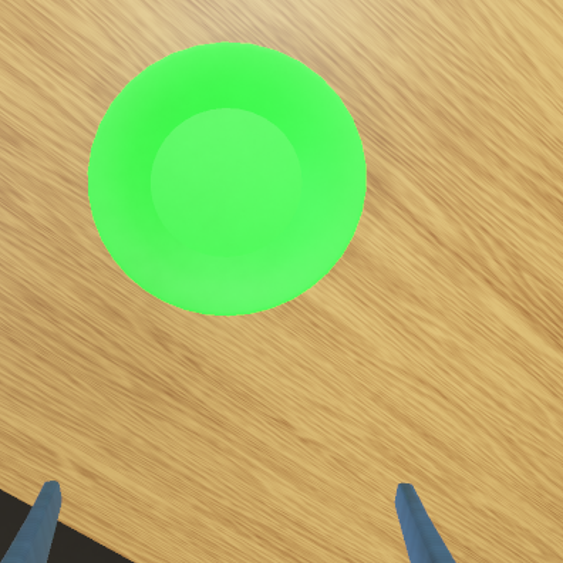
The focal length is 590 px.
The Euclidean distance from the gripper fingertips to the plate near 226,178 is 268 mm.
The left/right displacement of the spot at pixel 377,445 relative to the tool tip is 121 mm to the right.
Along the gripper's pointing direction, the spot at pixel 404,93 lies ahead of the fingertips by 274 mm.
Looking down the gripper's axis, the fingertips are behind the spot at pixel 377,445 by 262 mm.
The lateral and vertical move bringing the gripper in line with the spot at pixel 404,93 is 105 mm to the right and 40 mm up.
